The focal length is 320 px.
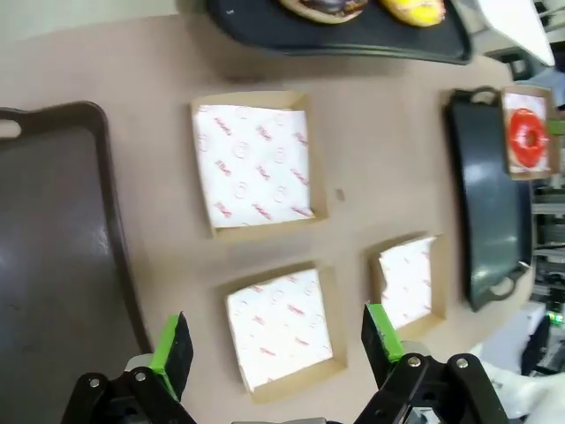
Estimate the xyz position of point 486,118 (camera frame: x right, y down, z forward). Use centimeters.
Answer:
(40.0, -19.0, 51.6)

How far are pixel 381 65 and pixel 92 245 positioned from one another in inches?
17.18

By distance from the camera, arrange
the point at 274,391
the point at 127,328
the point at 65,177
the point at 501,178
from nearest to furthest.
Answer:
the point at 65,177
the point at 127,328
the point at 274,391
the point at 501,178

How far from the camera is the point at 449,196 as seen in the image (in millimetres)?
471

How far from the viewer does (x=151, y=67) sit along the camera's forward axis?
297mm

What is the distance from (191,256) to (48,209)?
15.9 centimetres

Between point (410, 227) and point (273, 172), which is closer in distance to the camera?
point (273, 172)

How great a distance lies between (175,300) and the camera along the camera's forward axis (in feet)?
1.039

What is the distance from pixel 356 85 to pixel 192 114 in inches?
8.67

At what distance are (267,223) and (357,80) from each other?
0.227 metres

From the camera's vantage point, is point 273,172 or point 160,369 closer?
point 160,369

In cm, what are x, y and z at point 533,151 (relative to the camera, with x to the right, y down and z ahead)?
(38.8, -10.0, 37.7)

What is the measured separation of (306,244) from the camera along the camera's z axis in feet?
1.223

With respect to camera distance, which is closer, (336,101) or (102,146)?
(102,146)

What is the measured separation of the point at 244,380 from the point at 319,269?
0.157 meters

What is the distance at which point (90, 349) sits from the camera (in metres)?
0.277

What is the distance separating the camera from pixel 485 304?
494 millimetres

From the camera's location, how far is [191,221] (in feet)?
1.054

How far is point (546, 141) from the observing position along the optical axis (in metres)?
0.383

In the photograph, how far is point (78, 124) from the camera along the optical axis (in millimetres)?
266

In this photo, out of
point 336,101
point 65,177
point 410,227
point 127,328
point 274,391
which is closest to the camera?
point 65,177

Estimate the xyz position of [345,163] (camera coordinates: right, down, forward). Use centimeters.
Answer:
(7.9, -6.5, 39.0)

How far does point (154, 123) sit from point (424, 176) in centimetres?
37.5
